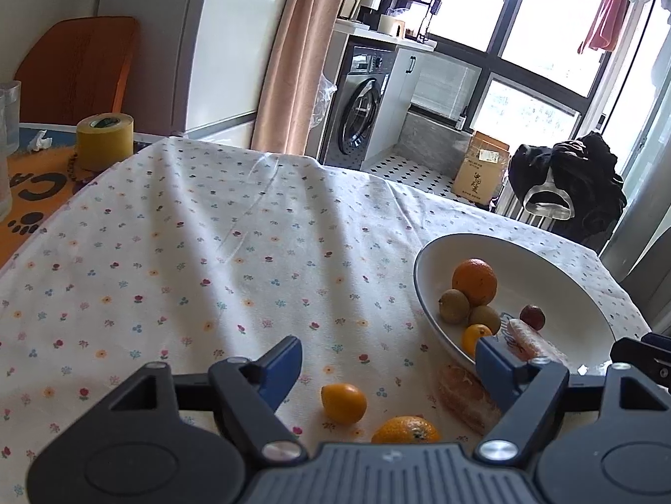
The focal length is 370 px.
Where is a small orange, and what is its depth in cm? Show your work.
Pixel: (343, 402)
Opposite edges: (322, 404), (367, 404)
Size in the image = 367 - 322 = 45 px
Physical size ≈ 2.6 cm
Depth = focal length × physical size / size in the image = 370 × 2.6 / 45 = 21.4 cm
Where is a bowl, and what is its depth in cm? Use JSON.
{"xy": [528, 278], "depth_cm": 37.0}
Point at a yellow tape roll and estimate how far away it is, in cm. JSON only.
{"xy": [105, 137], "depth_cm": 31.6}
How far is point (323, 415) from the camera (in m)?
0.21
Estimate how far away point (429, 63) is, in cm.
256.3
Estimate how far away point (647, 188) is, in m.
1.09
